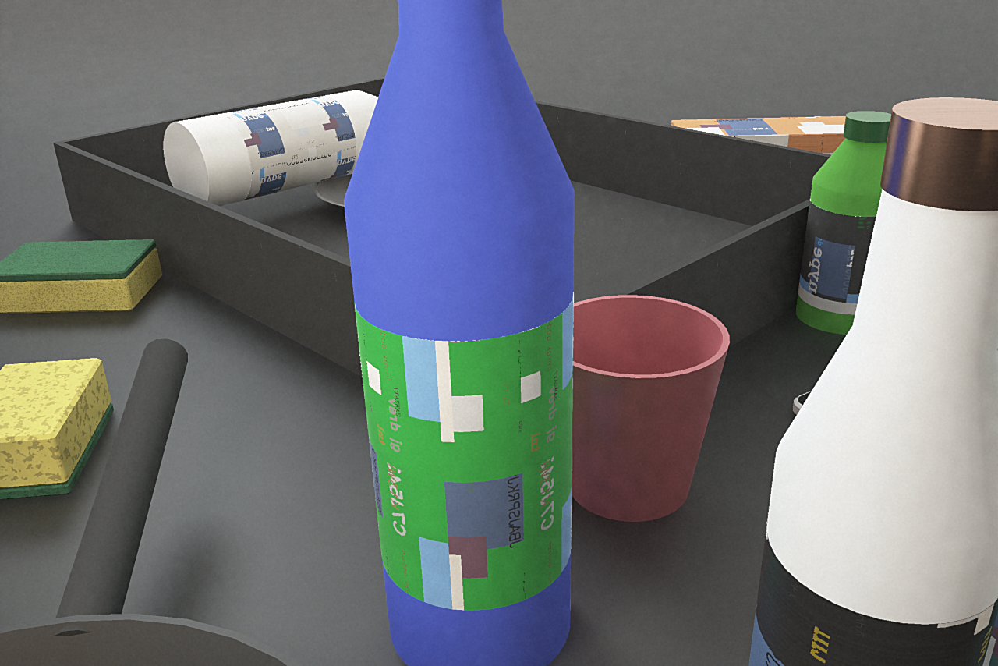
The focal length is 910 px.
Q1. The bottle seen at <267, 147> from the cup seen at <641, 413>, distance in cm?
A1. 50.1

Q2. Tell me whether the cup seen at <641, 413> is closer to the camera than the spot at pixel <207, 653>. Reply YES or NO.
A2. NO

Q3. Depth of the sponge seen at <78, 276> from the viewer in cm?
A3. 66.4

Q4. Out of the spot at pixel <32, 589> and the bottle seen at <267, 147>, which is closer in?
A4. spot at pixel <32, 589>

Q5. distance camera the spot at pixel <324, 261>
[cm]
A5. 56.3

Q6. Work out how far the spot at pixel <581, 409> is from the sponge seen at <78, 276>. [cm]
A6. 43.1

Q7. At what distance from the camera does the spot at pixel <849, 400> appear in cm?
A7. 21.8

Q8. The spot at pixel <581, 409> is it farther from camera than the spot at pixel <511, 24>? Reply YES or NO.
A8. NO

